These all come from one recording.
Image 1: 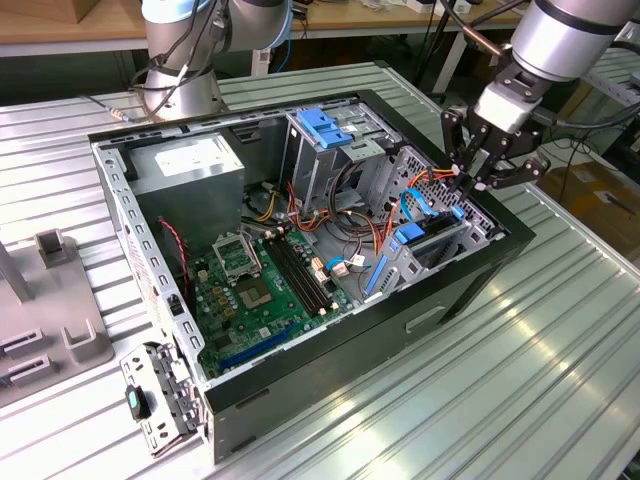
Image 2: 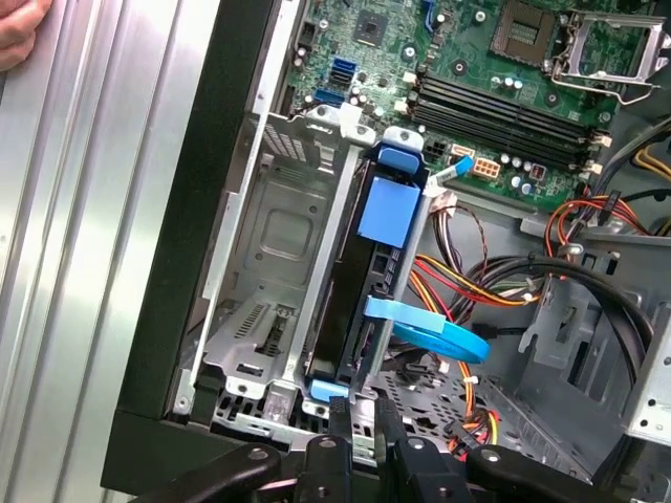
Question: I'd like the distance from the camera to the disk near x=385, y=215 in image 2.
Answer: Approximately 178mm

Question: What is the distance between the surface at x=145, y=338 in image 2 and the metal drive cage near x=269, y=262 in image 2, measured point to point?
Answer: Approximately 175mm

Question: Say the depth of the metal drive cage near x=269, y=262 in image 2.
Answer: Approximately 335mm

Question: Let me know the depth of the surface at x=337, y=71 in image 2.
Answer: Approximately 301mm

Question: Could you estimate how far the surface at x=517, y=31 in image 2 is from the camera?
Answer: Approximately 309mm

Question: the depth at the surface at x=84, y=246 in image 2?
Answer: Approximately 333mm

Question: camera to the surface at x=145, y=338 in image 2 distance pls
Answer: Approximately 163mm

